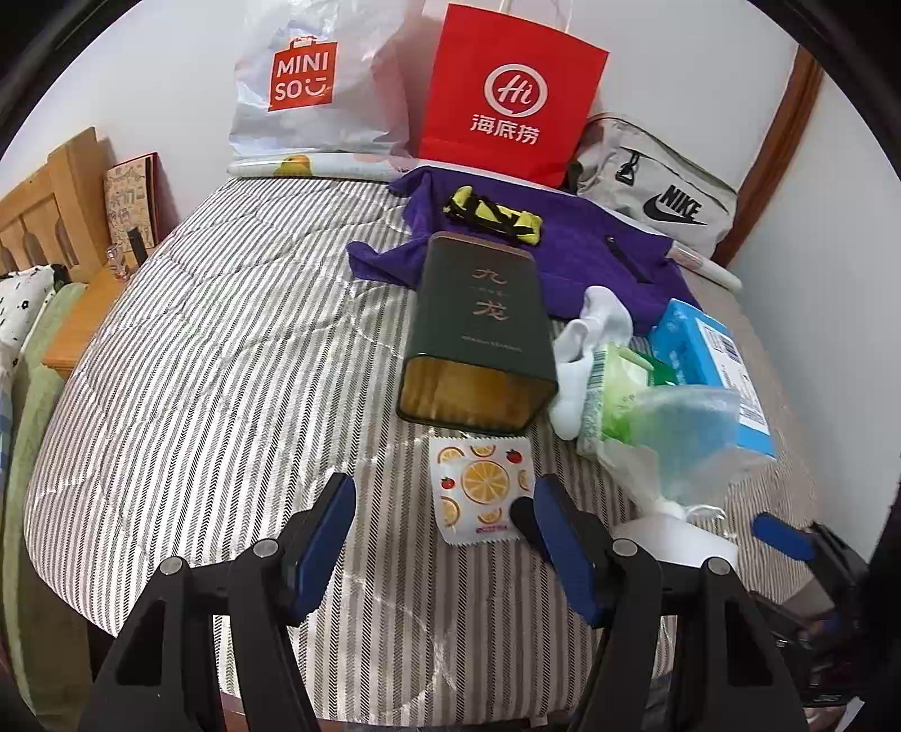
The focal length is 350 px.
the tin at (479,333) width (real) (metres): 0.075
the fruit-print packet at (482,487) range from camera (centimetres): 19.3
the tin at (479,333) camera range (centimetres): 17.1
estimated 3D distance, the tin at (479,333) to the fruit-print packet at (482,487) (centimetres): 8.8
